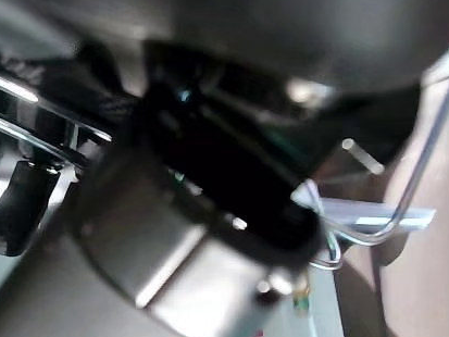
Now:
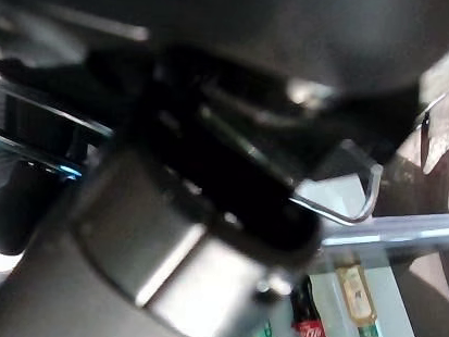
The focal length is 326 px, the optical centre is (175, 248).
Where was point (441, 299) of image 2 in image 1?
[365, 283]
